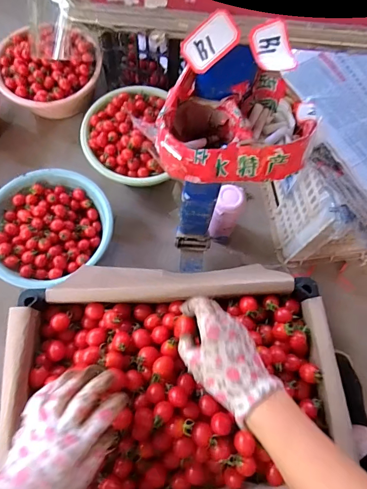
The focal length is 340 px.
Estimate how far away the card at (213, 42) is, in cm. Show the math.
Edges: (186, 63), (234, 21)
Real span ≈ 4.3 cm
Span in the image = √((234 - 186)² + (63 - 21)²) = 64 px
Depth = focal length · real span / span in the image = 340 · 4.3 / 64 = 22.8 cm
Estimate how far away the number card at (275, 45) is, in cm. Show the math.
Edges: (267, 21), (282, 72)
Real span ≈ 3.6 cm
Span in the image = √((282 - 267)² + (72 - 21)²) = 53 px
Depth = focal length · real span / span in the image = 340 · 3.6 / 53 = 23.1 cm
